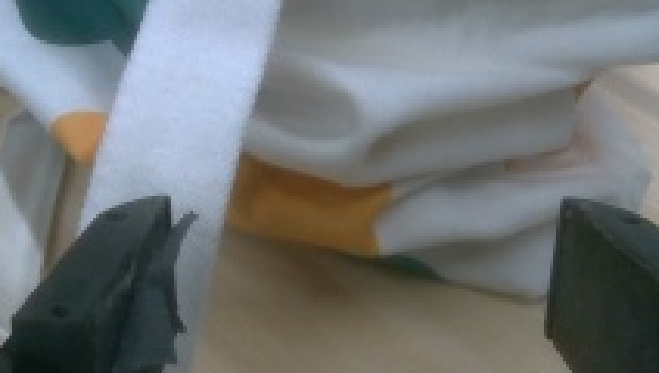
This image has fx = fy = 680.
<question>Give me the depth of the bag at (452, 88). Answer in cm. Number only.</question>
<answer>14.9</answer>
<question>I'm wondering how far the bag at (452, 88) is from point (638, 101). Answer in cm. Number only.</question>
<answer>16.3</answer>
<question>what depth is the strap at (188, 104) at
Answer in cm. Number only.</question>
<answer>12.4</answer>
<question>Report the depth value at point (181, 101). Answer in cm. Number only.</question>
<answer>12.4</answer>
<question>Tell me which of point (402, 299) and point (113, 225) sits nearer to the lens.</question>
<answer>point (113, 225)</answer>
